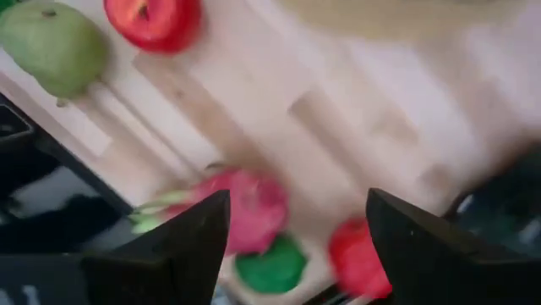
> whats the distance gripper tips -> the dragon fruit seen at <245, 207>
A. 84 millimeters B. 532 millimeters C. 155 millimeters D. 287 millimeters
C.
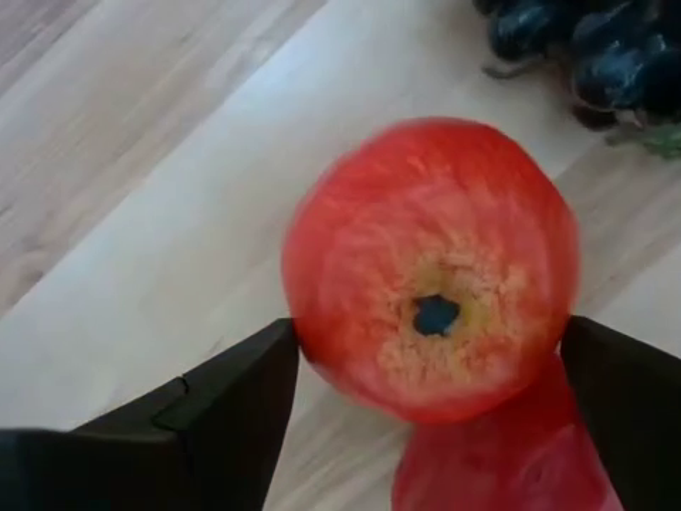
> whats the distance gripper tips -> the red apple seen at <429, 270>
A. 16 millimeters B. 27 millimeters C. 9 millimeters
B.
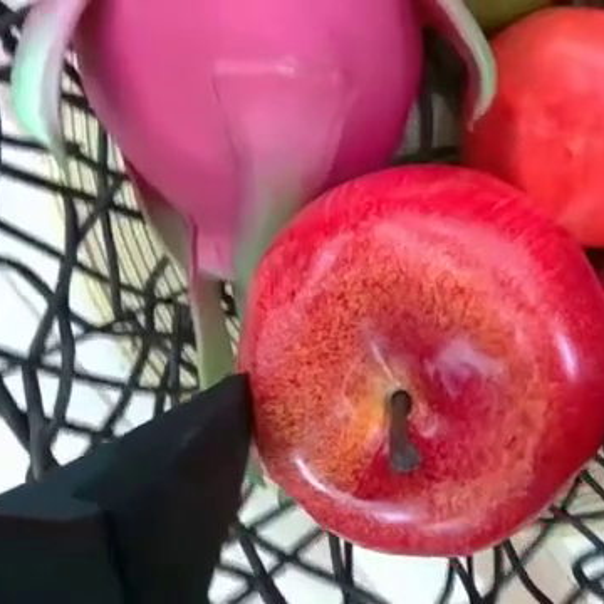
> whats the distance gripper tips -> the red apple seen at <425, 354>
19 millimeters
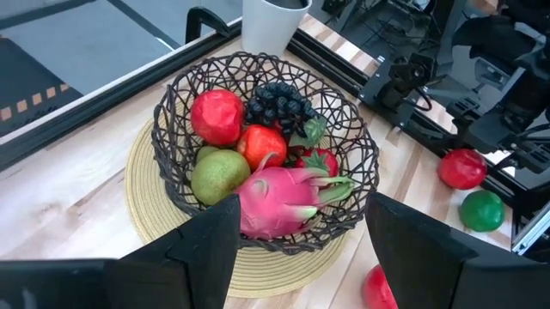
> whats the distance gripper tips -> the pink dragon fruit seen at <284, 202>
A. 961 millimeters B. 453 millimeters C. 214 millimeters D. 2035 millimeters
C.
